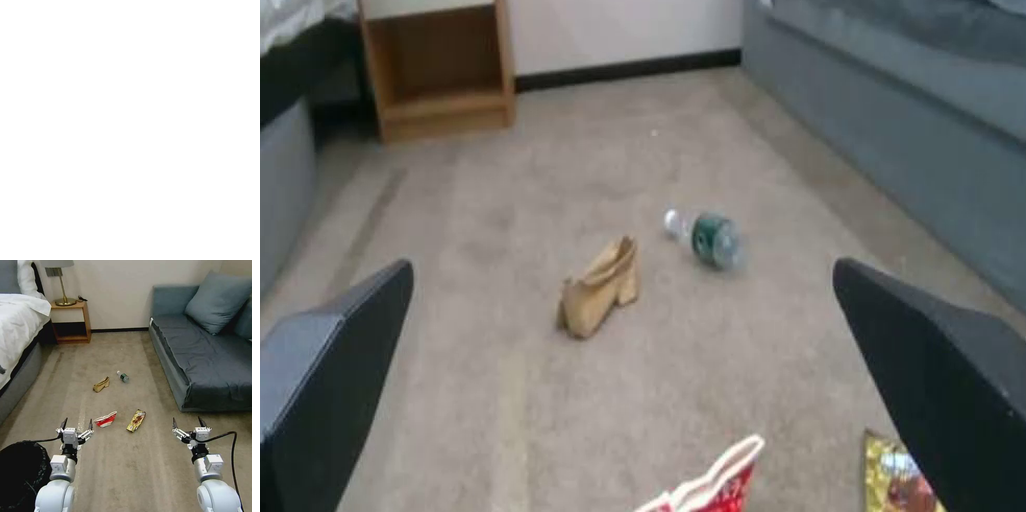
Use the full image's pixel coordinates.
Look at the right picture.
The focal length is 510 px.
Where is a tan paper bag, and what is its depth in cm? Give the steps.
Position in the image: (598, 287)
Edge pixels: (558, 324), (636, 260)
Span in pixels = √((636 − 558)² + (324 − 260)²) = 101 px
Real span ≈ 16.0 cm
Distance = focal length × real span / span in pixels = 510 × 16.0 / 101 = 80.8 cm
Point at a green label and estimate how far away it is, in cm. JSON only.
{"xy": [708, 237], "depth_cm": 84.3}
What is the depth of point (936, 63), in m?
0.805
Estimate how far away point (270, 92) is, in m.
1.062
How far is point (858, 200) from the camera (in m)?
1.010
